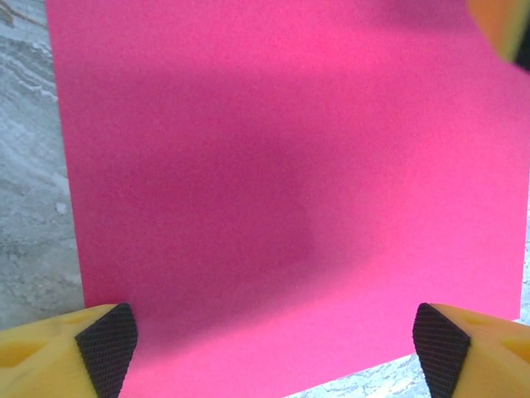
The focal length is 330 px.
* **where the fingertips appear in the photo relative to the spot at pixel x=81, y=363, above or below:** above
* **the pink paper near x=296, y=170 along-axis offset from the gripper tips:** 0.03 metres
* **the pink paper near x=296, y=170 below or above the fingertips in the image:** above
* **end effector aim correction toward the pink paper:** 0.01 metres right / 0.03 metres up
